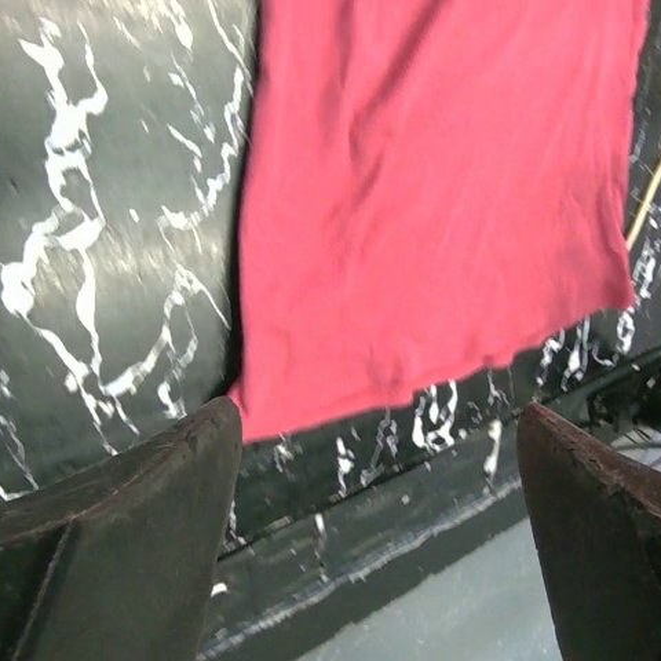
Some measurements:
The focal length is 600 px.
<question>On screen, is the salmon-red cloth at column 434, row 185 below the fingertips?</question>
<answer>no</answer>
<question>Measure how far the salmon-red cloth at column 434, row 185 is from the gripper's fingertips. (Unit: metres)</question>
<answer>around 0.243 metres</answer>
